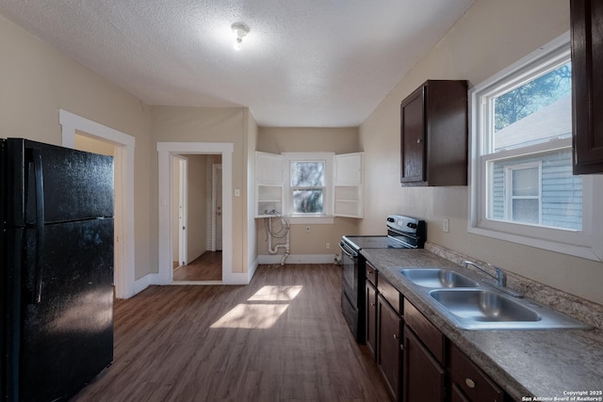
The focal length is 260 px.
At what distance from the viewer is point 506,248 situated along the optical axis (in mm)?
1496

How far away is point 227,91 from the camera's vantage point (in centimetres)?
330

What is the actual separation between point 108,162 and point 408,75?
2951 millimetres

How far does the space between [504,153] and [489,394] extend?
4.41ft

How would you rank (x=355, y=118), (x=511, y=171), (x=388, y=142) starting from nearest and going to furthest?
(x=511, y=171)
(x=388, y=142)
(x=355, y=118)

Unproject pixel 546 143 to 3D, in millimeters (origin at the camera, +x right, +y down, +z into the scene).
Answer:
(1240, -290, 1302)

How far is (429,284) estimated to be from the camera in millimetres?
1771

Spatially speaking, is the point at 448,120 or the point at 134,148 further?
the point at 134,148

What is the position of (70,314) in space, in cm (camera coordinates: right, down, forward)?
(-151, 75, 169)

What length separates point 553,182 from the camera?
1.31 m

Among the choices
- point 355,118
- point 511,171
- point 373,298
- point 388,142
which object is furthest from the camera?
point 355,118

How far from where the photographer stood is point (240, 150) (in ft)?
12.8

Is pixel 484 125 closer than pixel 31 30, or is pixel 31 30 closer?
pixel 484 125

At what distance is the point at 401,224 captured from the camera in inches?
106

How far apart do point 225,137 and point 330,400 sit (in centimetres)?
341

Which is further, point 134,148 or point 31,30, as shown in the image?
point 134,148

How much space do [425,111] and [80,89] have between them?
327 cm

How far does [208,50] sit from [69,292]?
220 centimetres

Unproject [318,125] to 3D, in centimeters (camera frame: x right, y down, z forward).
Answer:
(33, -142, 487)

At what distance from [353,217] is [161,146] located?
3.41m

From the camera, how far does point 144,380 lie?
194 centimetres

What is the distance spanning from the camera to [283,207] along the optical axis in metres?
4.98

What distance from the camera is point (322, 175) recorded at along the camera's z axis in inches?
201
